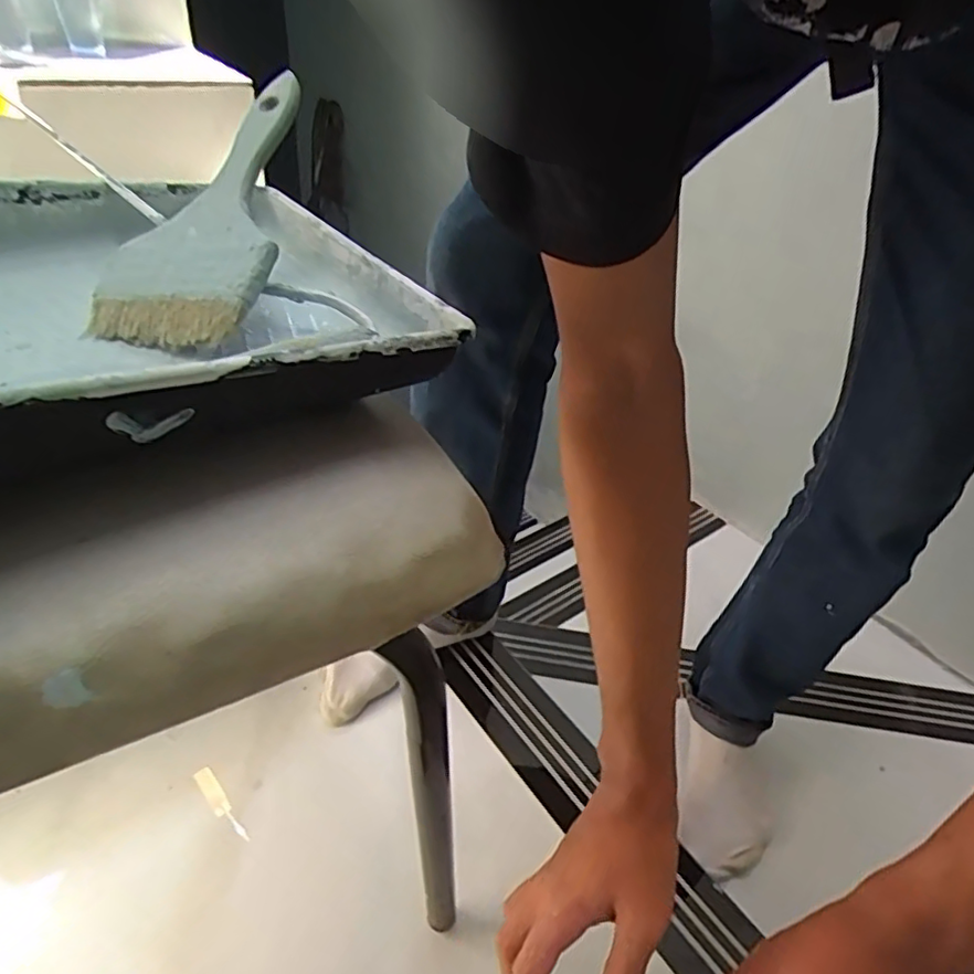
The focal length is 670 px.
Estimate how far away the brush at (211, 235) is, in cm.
35.6
